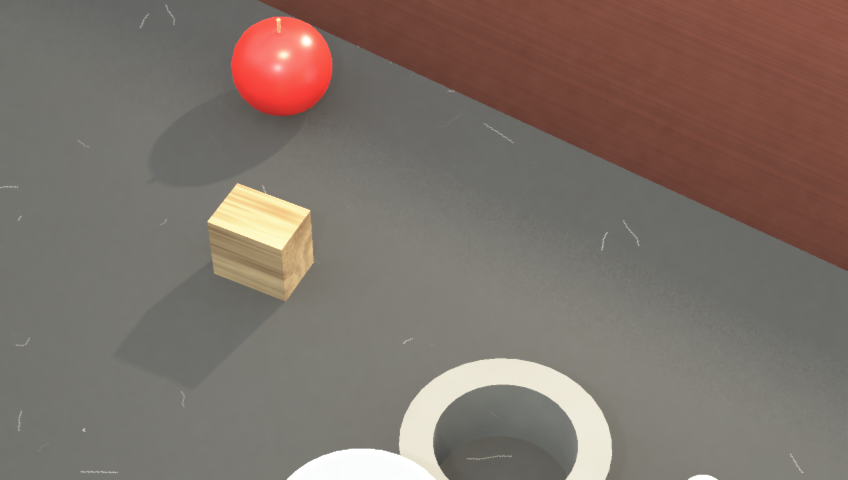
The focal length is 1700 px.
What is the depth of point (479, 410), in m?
0.929
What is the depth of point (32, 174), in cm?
108.4
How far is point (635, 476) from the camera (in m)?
0.933
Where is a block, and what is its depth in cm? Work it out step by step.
Location: (261, 241)
Edges: (244, 284), (277, 198)
Apparent size = √((277 − 244)² + (284 − 198)²) = 92 px
Actual size ≈ 5.7 cm
Distance from the camera = focal length × actual size ÷ apparent size = 1700 × 5.7 ÷ 92 = 105.3 cm
